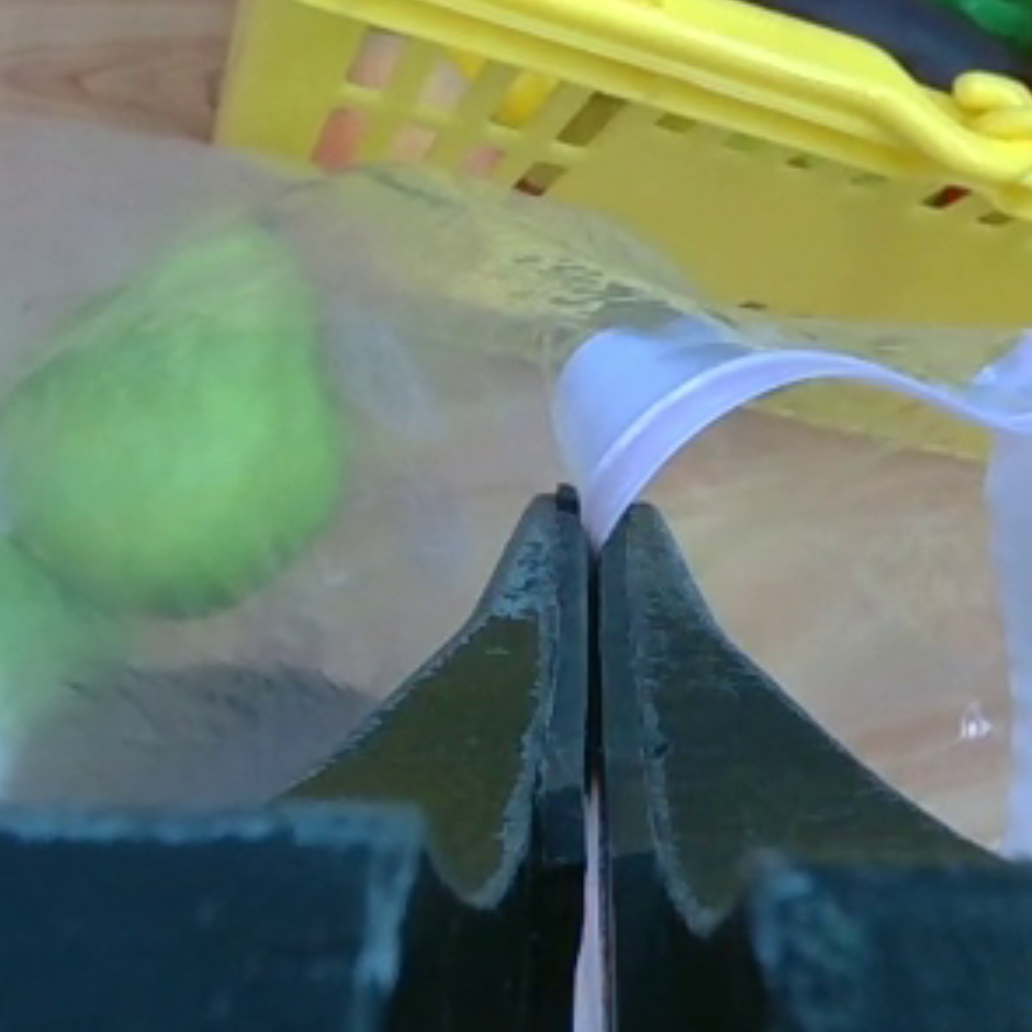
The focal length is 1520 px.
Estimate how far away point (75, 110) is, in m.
0.46
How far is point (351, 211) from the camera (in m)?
0.34
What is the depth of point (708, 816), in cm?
7.7
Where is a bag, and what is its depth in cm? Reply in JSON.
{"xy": [64, 533], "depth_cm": 32.2}
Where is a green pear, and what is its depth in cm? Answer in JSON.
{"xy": [166, 446], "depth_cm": 31.6}
